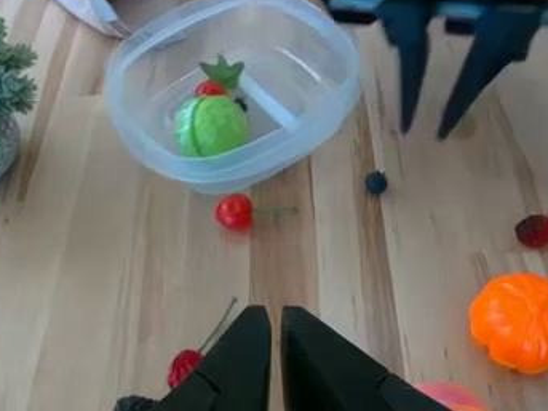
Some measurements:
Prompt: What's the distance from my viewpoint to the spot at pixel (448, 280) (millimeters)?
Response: approx. 317 mm

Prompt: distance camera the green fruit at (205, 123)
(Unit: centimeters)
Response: approx. 36.0 cm

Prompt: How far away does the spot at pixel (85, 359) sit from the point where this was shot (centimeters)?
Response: approx. 31.2 cm

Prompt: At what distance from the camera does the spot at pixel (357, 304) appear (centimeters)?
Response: approx. 31.4 cm

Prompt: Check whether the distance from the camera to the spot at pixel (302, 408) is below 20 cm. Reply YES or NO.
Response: YES

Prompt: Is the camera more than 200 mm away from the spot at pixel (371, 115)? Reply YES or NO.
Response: YES

